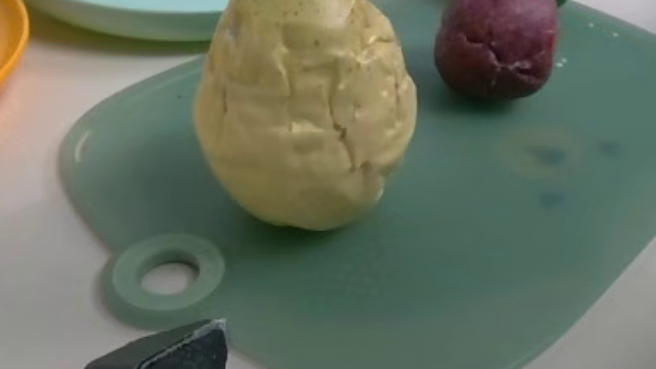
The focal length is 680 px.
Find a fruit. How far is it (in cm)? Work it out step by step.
Position in the image: (304, 111)
Endpoints: (214, 34), (410, 134)
Span in the image = √((410 - 214)² + (134 - 34)²) = 220 px
Real span ≈ 6.4 cm
Depth = focal length × real span / span in the image = 680 × 6.4 / 220 = 19.8 cm
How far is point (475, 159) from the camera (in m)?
0.28
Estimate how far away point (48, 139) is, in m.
0.26
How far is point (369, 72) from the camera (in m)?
0.19
